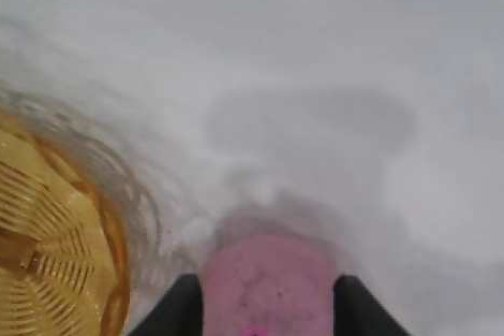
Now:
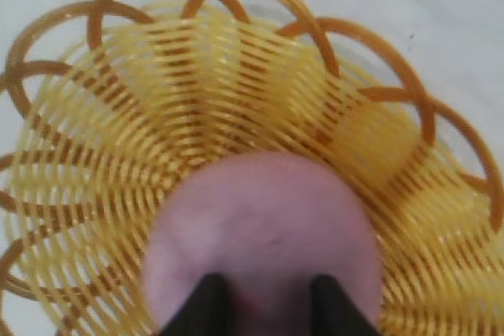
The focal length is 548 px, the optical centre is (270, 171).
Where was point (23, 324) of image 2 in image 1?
out of view
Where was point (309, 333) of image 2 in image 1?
on the gripper
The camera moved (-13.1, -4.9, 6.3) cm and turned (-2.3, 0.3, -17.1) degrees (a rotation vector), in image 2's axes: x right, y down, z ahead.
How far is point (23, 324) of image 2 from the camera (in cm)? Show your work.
Same point in image 1: out of view, so can't triangulate
Estimated depth ≈ 17.5 cm
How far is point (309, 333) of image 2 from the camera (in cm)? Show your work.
Same point in image 1: it moves with the camera, so can't triangulate
Estimated depth ≈ 12.2 cm
